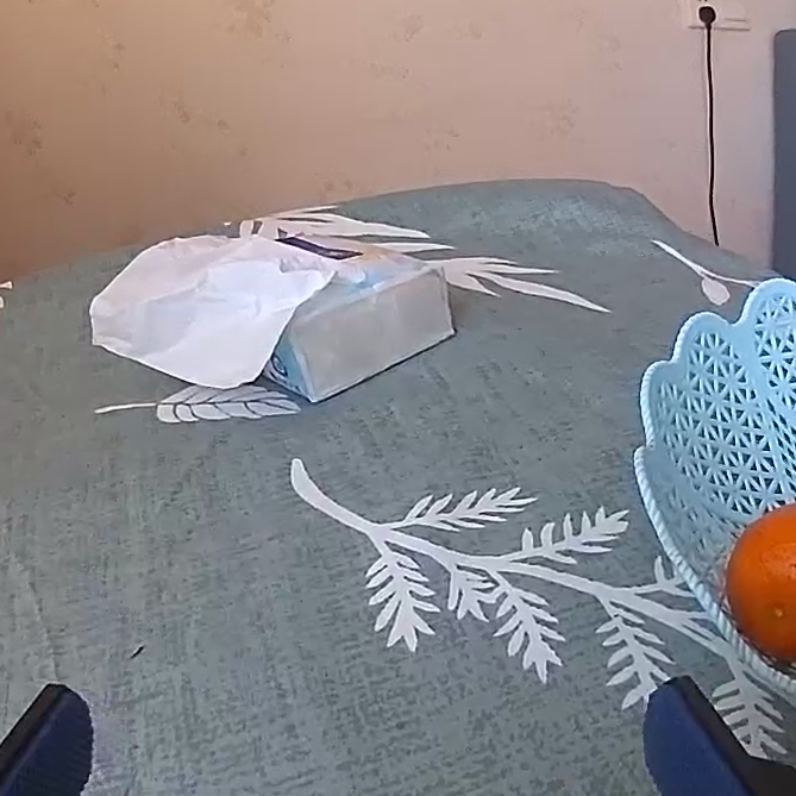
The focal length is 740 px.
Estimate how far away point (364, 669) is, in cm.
21.4
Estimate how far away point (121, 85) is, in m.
1.003
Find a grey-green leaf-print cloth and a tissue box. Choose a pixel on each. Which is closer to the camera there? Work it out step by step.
Grey-green leaf-print cloth: pixel (257, 652), depth ≈ 22.5 cm
Tissue box: pixel (364, 318), depth ≈ 33.6 cm
Depths: 22.5 < 33.6
Closer to the camera: grey-green leaf-print cloth
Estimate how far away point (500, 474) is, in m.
0.280
